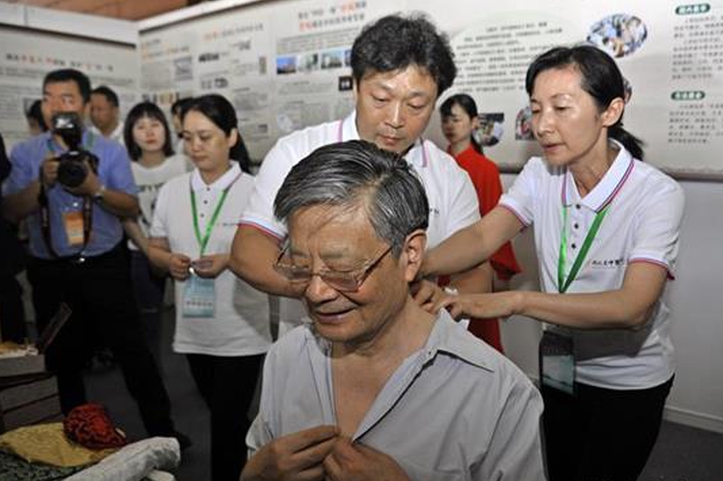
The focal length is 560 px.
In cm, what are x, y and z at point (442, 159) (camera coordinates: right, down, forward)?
(23, -23, 161)

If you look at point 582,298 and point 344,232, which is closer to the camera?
point 344,232

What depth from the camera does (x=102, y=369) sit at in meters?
3.74

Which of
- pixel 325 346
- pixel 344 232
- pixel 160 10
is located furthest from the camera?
pixel 160 10

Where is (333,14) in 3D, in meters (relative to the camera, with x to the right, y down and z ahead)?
(-0.17, -1.41, 3.54)

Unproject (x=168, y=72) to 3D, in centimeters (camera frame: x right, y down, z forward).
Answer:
(-157, -137, 469)

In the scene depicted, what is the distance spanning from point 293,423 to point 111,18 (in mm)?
4557

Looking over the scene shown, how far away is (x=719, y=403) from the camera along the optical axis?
257cm

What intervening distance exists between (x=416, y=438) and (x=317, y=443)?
0.16 metres

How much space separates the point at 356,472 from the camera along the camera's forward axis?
32.3 inches

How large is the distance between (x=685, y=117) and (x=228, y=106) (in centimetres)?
193

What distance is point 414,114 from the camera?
1405 mm

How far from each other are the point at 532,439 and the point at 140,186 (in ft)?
11.0

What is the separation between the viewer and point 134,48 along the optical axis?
16.0 feet

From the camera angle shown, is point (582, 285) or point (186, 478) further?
point (186, 478)

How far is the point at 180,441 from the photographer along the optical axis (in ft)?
8.72

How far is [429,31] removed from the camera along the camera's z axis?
55.2 inches

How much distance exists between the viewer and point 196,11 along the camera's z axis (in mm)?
4354

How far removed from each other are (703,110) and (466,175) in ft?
4.57

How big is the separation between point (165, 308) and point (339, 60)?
8.48ft

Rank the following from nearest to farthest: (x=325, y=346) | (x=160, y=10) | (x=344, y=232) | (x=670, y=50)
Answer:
(x=344, y=232), (x=325, y=346), (x=670, y=50), (x=160, y=10)

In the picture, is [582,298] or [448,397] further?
[582,298]

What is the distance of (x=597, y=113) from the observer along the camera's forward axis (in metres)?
1.34
